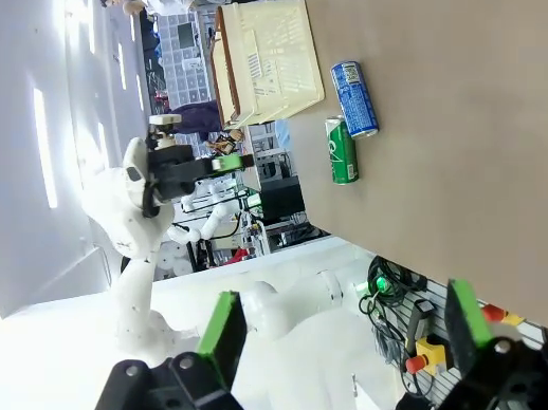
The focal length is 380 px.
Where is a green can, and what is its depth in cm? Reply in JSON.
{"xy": [332, 123], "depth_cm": 72.4}
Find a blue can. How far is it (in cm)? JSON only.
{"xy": [347, 74], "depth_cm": 63.2}
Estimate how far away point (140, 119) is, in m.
5.959
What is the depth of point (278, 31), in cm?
80.2
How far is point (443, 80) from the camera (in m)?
0.437
